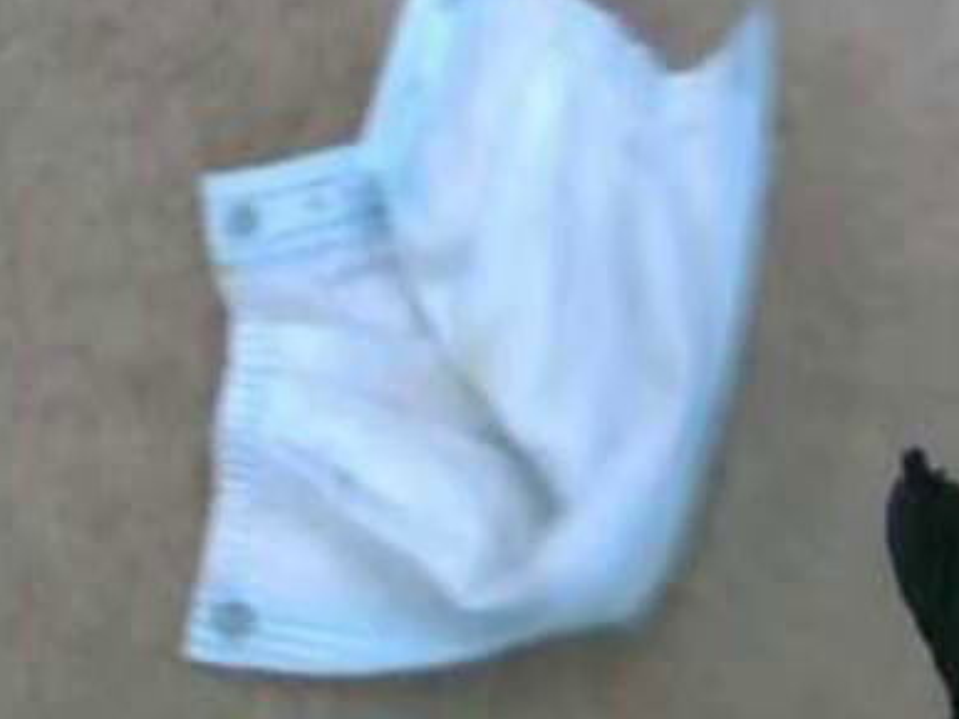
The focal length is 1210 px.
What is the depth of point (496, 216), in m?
0.23
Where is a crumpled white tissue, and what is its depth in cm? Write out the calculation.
Pixel: (486, 350)
Opposite edges: (220, 294), (742, 349)
Apparent span = sqrt((742 - 220)^2 + (349 - 294)^2) = 525 px
Actual span ≈ 9.8 cm
Distance from the camera = focal length * actual span / apparent span = 1210 * 9.8 / 525 = 22.6 cm
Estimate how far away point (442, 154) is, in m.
0.23
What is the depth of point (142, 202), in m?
0.26
